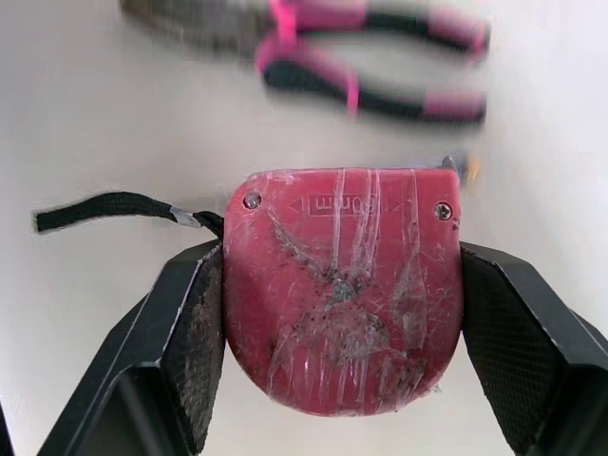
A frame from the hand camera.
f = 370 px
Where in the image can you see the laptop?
no laptop in this image
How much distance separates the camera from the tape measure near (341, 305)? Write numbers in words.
eight centimetres
